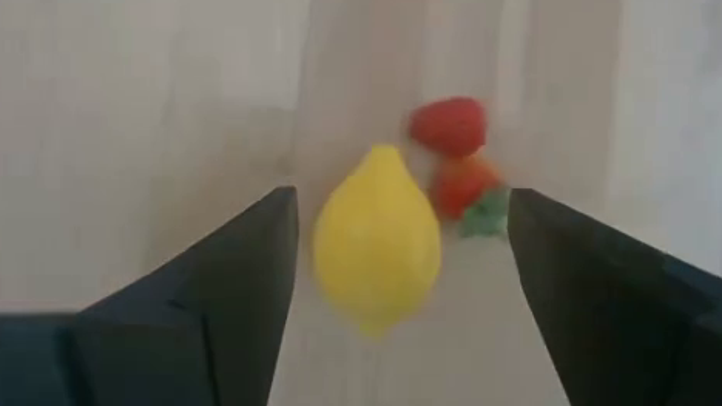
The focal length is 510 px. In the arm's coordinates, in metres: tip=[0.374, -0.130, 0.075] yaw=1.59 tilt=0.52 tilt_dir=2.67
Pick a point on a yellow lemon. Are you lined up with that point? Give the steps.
Yellow lemon: pixel (378, 240)
Going straight down, the gripper lands at: (351, 211)
Error right in the picture: about 0.007 m
Error up in the picture: about -0.008 m
Picture right, in the arm's axes = (cos(yaw), sin(yaw)) = (cos(1.59), sin(1.59)) = (-0.019, 1.000)
Picture up, in the arm's axes = (-sin(yaw), cos(yaw)) = (-1.000, -0.019)
Move = error right * picture right + error up * picture up = 0.007 * (-0.019, 1.000) + (-0.008) * (-1.000, -0.019) = (0.008, 0.007) m
Goal = tip + move = (0.374, -0.130) + (0.008, 0.007) = (0.382, -0.123) m
Length of the move = sqrt(0.008^2 + 0.007^2) = 0.011 m
Lined up (within 0.02 m)? 0.011 < 0.02, so yes
